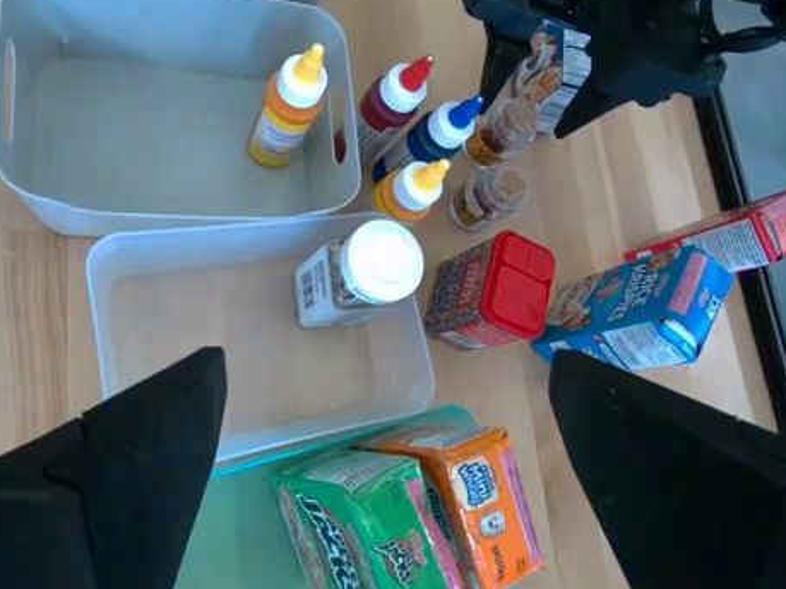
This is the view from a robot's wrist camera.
the yellow bottle near 300,79 span across ... 1.3 in
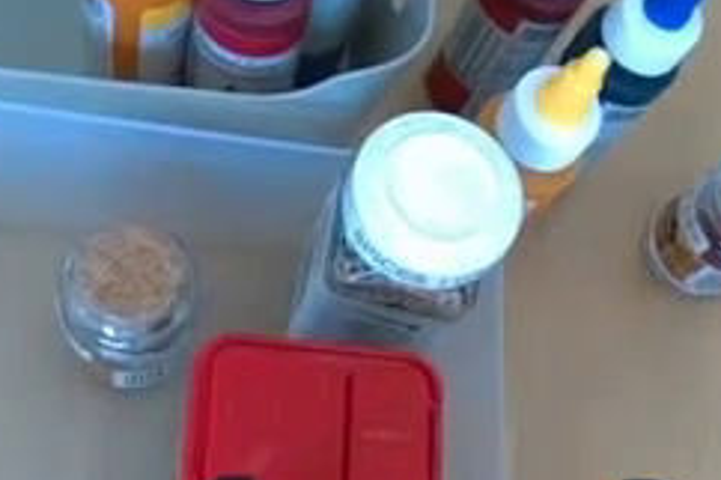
the small spice jar near 126,293 span across ... 1.5 in
